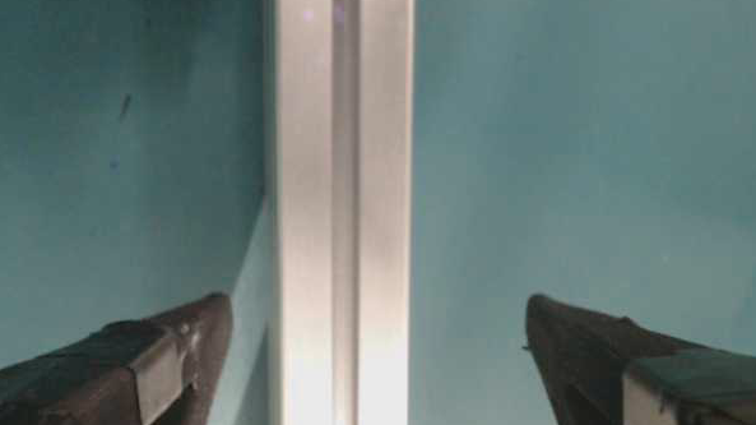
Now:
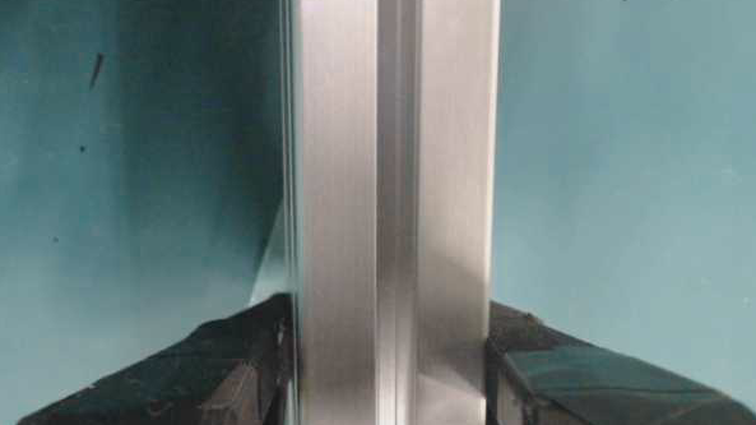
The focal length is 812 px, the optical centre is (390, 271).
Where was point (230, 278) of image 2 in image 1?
[223, 266]
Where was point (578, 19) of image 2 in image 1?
[491, 73]
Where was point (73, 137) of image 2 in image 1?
[107, 157]
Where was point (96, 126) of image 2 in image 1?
[124, 149]
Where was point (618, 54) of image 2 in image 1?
[523, 99]
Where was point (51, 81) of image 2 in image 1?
[92, 115]
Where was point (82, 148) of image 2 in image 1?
[113, 165]
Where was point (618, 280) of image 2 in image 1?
[525, 273]
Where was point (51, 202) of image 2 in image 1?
[89, 205]
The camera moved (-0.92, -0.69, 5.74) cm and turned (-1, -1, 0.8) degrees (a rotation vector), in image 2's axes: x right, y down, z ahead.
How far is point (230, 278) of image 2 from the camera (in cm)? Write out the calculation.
In image 1: (223, 266)
Lens distortion: small
Without the rotation = (223, 266) rotated by (1, 1, -0.8) degrees = (238, 254)
Parallax in y = 254 - 278 = -24 px
Pixels from centre = 254 - 271 = -17 px
Depth = (focal length * move down - pixels from centre * move ahead) / parallax = (812 * (-0.69) - (-17) * 5.74) / (-24) = (-560.28 - (-97.58)) / (-24) = -462.7 / (-24) = 19.3 cm
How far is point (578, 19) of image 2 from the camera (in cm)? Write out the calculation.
In image 1: (491, 73)
Lens distortion: small
Without the rotation = (491, 73) rotated by (1, 1, -0.8) degrees = (503, 56)
Parallax in x = 503 - 578 = -75 px
Pixels from centre = 503 - 390 = 113 px
Depth = (focal length * move right - pixels from centre * move ahead) / parallax = (812 * (-0.92) - 113 * 5.74) / (-75) = (-747.04 - 648.62) / (-75) = -1395.66 / (-75) = 18.6 cm
